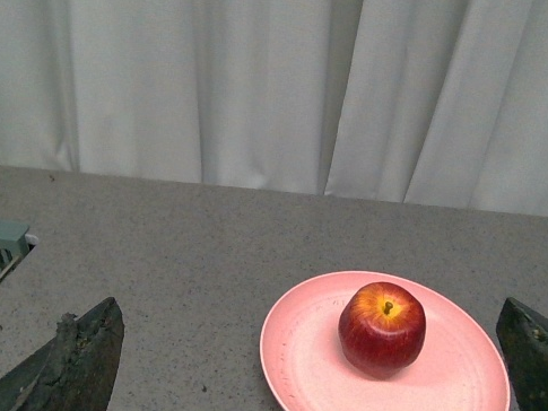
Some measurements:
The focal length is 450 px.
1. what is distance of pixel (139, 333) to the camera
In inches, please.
About 18.0 in.
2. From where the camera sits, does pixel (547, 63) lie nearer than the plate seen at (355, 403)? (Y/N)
N
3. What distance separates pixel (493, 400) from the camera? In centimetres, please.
That's 39.0 cm.
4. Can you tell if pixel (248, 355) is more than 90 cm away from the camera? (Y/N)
N
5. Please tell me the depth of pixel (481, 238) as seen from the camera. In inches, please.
Close to 25.7 in.
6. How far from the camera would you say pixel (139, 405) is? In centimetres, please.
Around 38.4 cm.
